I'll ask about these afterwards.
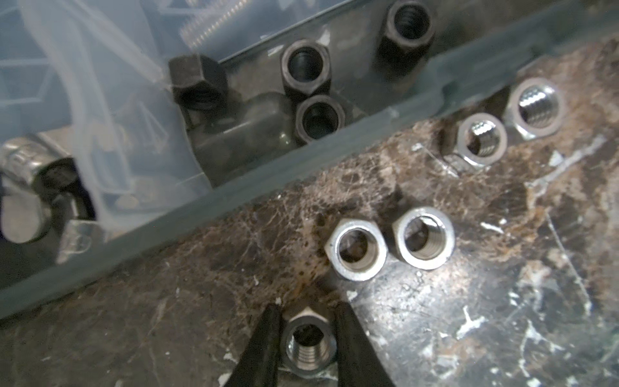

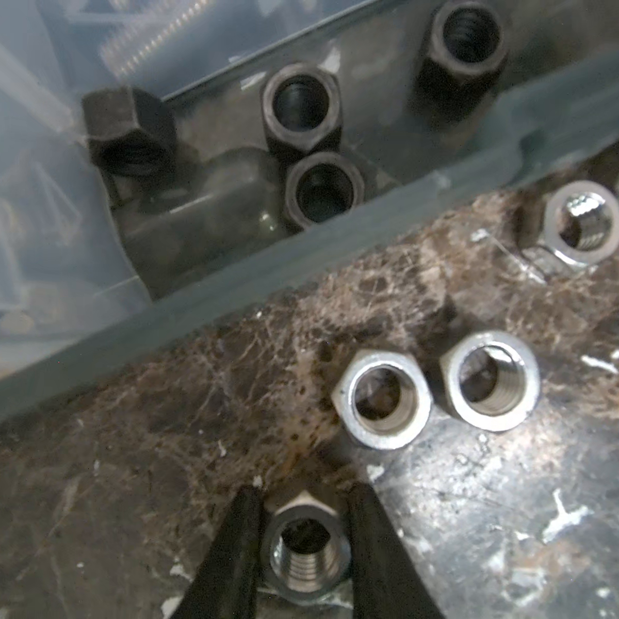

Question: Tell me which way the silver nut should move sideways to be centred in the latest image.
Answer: Left

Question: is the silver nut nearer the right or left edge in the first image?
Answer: Right

